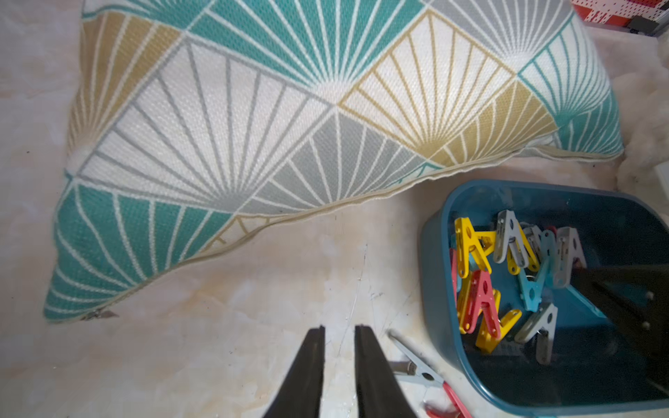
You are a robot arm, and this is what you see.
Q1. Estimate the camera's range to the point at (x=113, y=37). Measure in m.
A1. approx. 0.102 m

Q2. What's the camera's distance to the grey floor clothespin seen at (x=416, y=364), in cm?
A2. approx. 20.7 cm

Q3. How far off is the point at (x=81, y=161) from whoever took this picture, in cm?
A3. approx. 10.4 cm

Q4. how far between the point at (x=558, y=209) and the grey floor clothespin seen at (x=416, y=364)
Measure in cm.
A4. approx. 21.6 cm

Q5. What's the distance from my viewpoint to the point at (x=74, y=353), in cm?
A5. approx. 18.1 cm

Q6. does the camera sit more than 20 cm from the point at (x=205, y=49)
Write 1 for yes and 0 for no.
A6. 0

